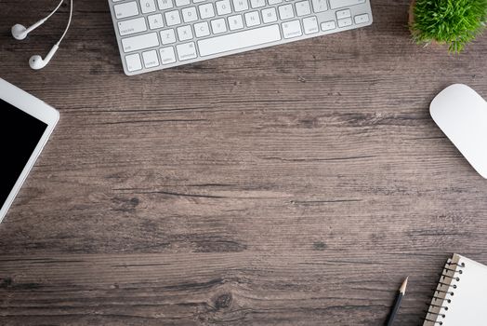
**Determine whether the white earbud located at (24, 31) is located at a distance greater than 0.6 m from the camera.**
yep

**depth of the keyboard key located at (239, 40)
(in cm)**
about 85.7 cm

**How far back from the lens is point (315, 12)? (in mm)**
about 862 mm

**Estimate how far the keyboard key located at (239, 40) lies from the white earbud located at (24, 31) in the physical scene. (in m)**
about 0.236 m

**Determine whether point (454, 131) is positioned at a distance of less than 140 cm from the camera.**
yep

